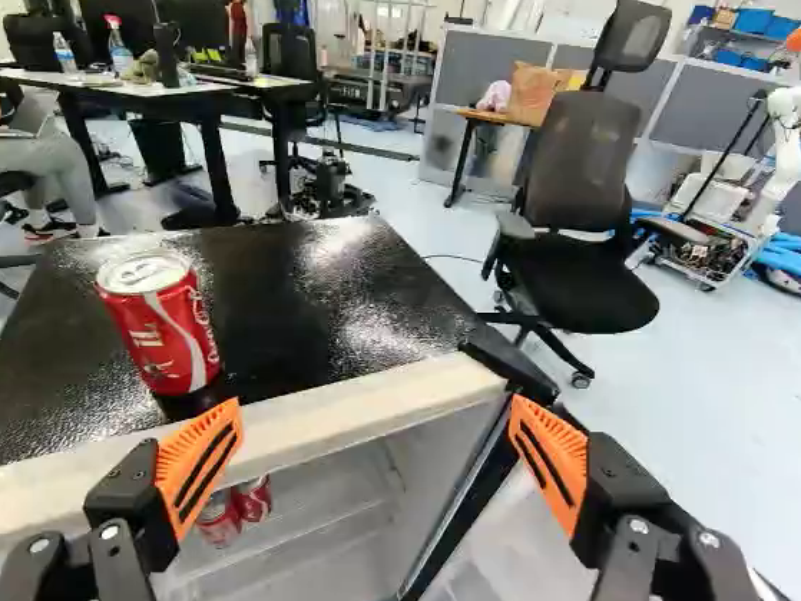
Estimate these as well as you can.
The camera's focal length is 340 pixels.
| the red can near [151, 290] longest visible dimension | 0.109 m. |
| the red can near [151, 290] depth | 0.215 m. |
